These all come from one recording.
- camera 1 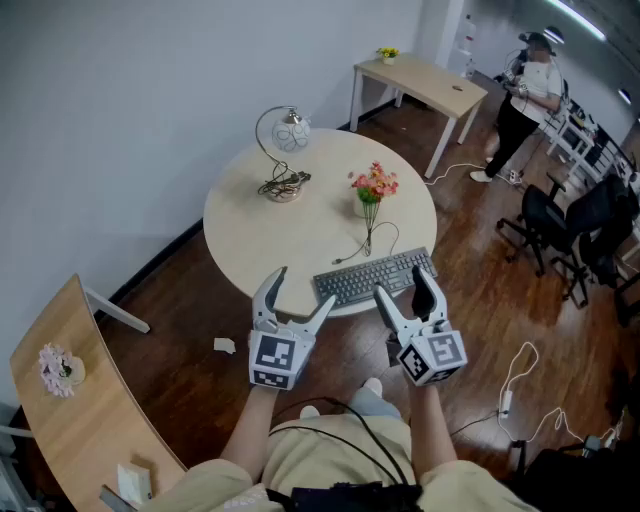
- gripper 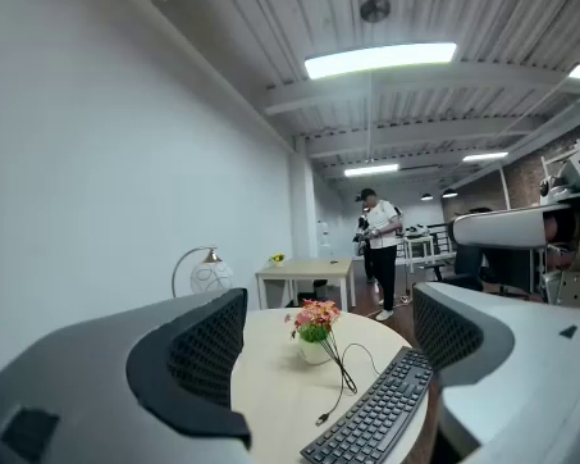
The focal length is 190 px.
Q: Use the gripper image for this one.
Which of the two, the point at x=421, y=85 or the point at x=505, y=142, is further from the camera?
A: point at x=505, y=142
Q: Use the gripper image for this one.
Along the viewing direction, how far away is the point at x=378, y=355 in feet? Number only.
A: 1.9
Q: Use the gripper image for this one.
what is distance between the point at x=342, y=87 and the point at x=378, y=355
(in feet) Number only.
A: 7.7
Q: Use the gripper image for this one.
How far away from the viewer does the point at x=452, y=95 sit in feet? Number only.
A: 5.8
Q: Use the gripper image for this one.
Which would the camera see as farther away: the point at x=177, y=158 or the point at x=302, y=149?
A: point at x=302, y=149
